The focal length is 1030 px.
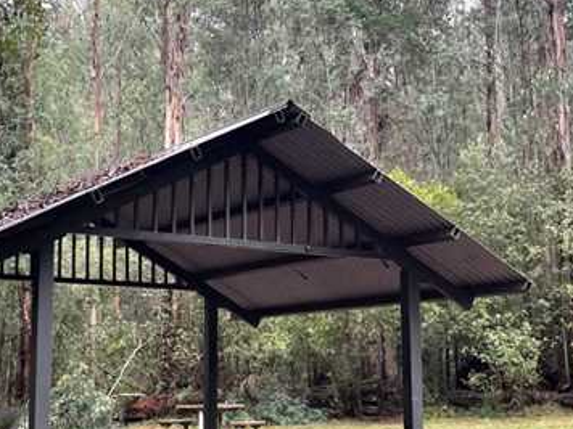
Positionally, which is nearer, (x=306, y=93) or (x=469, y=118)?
(x=306, y=93)

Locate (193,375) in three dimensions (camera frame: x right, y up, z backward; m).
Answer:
(-1.80, -3.13, -19.92)

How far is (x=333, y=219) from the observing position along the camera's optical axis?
6267 millimetres

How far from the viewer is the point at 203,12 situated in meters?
26.5

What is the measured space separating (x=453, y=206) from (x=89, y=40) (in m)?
13.1

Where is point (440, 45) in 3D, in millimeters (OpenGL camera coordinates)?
(3657, 4087, -25706)

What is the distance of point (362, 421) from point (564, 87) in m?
7.80

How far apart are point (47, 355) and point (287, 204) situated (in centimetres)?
188

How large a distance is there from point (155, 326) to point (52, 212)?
15.0 meters

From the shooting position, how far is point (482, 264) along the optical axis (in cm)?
633

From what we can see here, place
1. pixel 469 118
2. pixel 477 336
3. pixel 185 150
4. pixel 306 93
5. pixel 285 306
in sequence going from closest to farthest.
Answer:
pixel 185 150
pixel 285 306
pixel 477 336
pixel 306 93
pixel 469 118

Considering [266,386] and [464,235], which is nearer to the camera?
[464,235]

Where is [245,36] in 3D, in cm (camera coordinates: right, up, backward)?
(-111, 473, -2744)

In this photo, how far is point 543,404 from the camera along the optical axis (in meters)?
20.1

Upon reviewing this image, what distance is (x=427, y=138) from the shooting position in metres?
31.3

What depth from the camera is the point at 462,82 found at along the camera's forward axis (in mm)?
29421

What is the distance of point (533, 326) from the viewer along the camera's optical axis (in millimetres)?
20276

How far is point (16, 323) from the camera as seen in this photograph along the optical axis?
1805cm

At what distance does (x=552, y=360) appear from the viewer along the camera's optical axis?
21.6m

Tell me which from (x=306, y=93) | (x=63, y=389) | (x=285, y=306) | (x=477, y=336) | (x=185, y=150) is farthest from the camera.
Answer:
(x=306, y=93)

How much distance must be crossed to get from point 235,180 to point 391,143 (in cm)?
2066

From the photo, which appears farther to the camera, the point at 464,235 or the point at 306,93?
the point at 306,93

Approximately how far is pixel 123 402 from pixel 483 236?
298 inches
